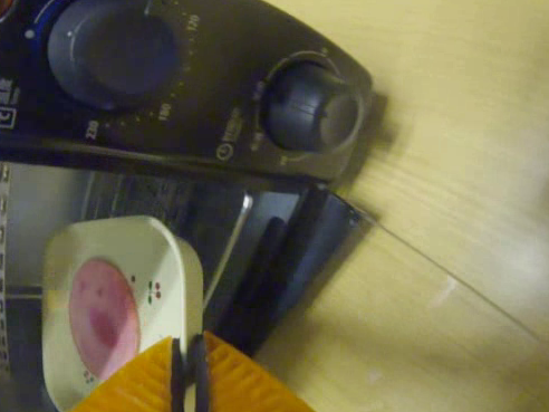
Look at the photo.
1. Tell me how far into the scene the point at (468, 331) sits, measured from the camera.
It's roughly 5 inches from the lens.
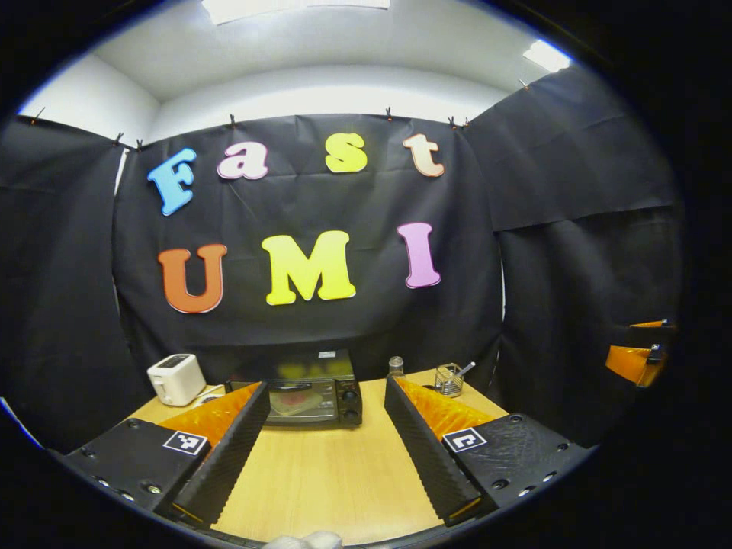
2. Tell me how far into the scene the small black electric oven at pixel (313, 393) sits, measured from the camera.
It's roughly 20 inches from the lens.
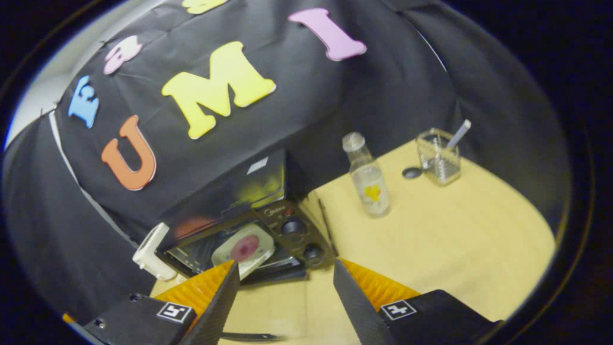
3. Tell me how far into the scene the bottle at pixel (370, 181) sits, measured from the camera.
It's roughly 13 inches from the lens.
